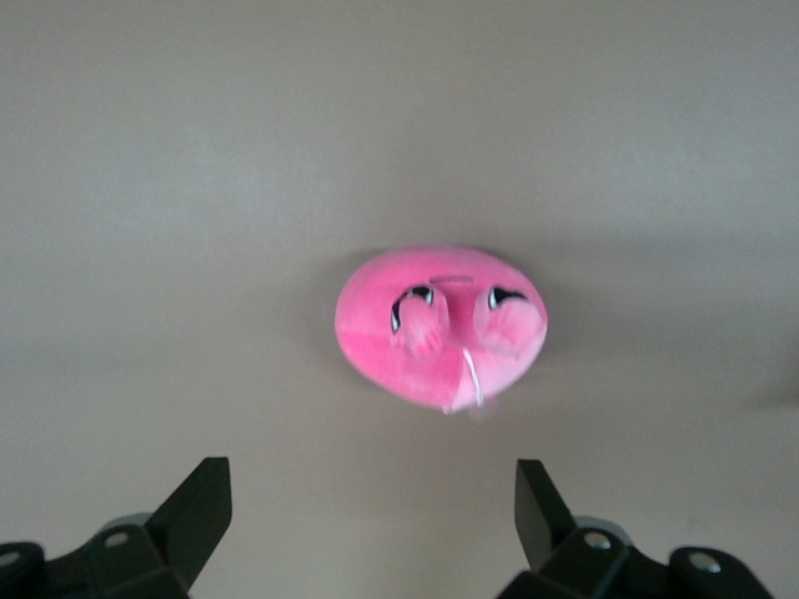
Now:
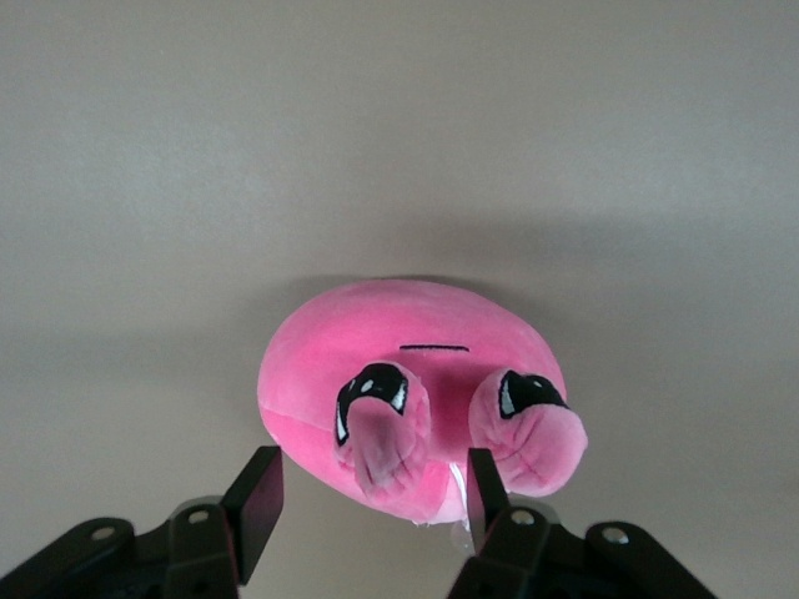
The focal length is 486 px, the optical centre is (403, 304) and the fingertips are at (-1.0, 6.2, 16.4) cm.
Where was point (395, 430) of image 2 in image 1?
[426, 316]
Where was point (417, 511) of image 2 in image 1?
[445, 391]
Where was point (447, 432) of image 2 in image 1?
[460, 328]
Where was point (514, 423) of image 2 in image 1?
[496, 310]
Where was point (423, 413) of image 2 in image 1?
[444, 310]
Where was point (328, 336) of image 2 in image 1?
[383, 276]
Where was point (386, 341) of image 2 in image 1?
[420, 276]
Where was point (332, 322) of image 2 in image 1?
[385, 268]
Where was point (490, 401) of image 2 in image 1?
[483, 302]
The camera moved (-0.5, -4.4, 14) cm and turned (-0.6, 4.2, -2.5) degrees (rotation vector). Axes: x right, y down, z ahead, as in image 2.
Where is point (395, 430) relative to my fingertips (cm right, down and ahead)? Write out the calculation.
In image 1: (426, 316)
Lens distortion: small
With the camera's turn undone = (426, 316) rotated by (0.6, -4.2, 2.5) degrees = (390, 311)
Parallax in y = 311 − 430 = -119 px
Pixels from centre = 311 − 304 = 7 px
Depth = (focal length × move down − pixels from centre × move ahead) ÷ parallax = (486 × (-4.4) − 7 × 14) ÷ (-119) = (-2138.4 − 98) ÷ (-119) = -2236.4 ÷ (-119) = 18.8 cm
Right of the camera = (x − centre x) × depth ÷ focal length = (395 − 403) × 18.8 ÷ 486 = -0.3 cm
Down from the camera = (y − centre y) × depth ÷ focal length = (430 − 304) × 18.8 ÷ 486 = 4.9 cm
Offset = (right, down, depth) − fingertips = (-0.3, 4.9, 18.8) − (-1.0, 6.2, 16.4) = (0.7, -1.3, 2.4) cm
Would closing now pinch that exact spot? no
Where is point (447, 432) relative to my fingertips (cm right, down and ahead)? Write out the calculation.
In image 1: (460, 328)
Lens distortion: small
With the camera's turn undone = (460, 328) rotated by (0.6, -4.2, 2.5) degrees = (423, 324)
Parallax in y = 324 − 432 = -108 px
Pixels from centre = 324 − 304 = 20 px
Depth = (focal length × move down − pixels from centre × move ahead) ÷ parallax = (486 × (-4.4) − 20 × 14) ÷ (-108) = (-2138.4 − 280) ÷ (-108) = -2418.4 ÷ (-108) = 22.4 cm
Right of the camera = (x − centre x) × depth ÷ focal length = (447 − 403) × 22.4 ÷ 486 = 2.0 cm
Down from the camera = (y − centre y) × depth ÷ focal length = (432 − 304) × 22.4 ÷ 486 = 5.9 cm
Offset = (right, down, depth) − fingertips = (2.0, 5.9, 22.4) − (-1.0, 6.2, 16.4) = (3.0, -0.3, 6.0) cm
Would closing now pinch that exact spot? no
